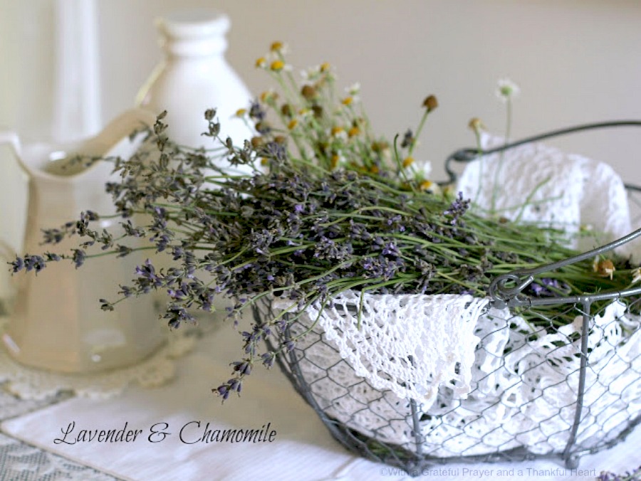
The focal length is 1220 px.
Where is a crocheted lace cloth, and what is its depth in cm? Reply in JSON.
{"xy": [404, 340], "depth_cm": 84.1}
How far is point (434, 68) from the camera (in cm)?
127.2
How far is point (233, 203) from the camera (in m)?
0.887
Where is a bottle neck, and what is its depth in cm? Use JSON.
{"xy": [194, 33], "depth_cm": 109.8}
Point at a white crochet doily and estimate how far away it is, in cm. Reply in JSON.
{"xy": [548, 189], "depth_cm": 105.3}
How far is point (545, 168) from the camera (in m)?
1.065
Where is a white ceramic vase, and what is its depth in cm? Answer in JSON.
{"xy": [196, 79], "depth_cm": 110.3}
